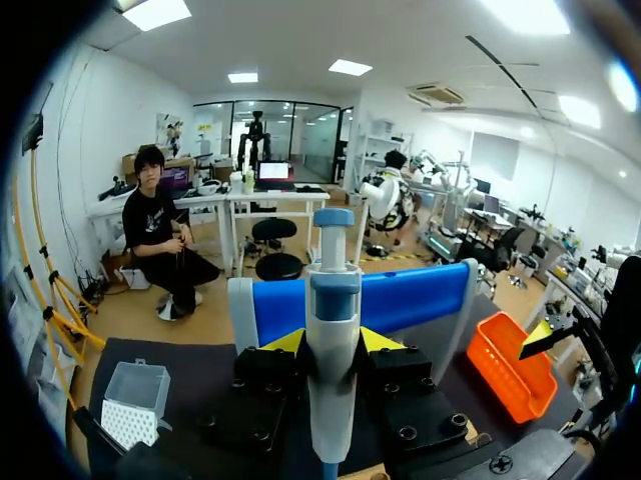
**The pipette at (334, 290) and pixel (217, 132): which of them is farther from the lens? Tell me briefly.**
Of the pipette at (334, 290) and pixel (217, 132), the one with the larger depth is pixel (217, 132).

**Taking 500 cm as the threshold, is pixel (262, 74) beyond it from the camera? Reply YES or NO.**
NO

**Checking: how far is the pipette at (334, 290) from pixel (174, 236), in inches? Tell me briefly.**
The 3D distance between the pipette at (334, 290) and pixel (174, 236) comes to 63 in.

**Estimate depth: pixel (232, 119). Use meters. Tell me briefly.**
Pixel (232, 119) is at a depth of 4.19 m.

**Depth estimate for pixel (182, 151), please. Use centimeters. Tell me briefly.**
The camera is separated from pixel (182, 151) by 359 cm.

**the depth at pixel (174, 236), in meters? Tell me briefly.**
The range from the camera to pixel (174, 236) is 1.23 m.

